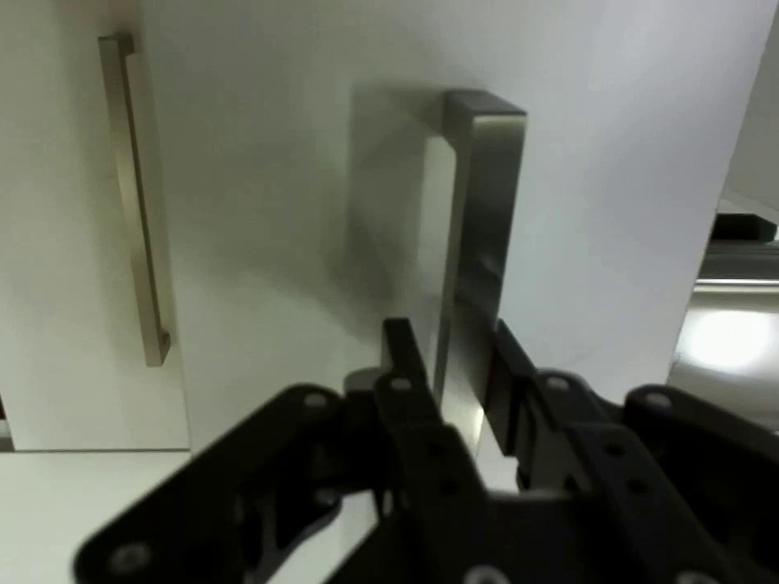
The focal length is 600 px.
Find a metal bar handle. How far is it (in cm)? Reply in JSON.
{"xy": [114, 45], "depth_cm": 36.7}
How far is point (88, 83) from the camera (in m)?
0.40
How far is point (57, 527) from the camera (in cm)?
59.4
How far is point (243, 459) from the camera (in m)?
0.10
